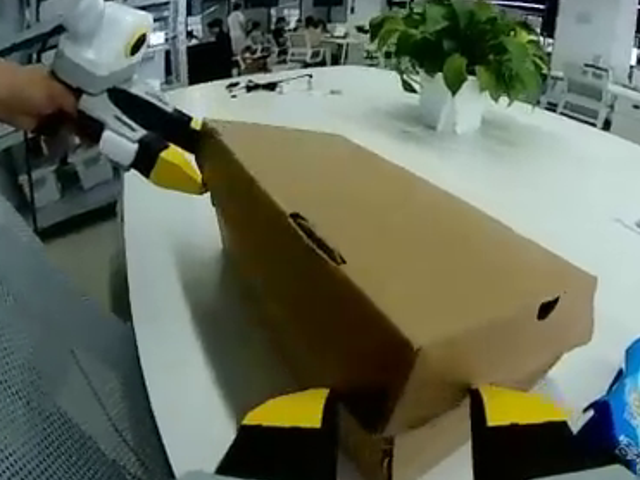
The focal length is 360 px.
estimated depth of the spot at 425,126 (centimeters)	74
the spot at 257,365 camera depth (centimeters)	25
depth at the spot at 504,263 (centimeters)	13
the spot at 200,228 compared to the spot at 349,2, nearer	spot at 200,228
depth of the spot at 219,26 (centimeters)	510
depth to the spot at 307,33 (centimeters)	523
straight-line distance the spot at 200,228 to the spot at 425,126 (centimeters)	54
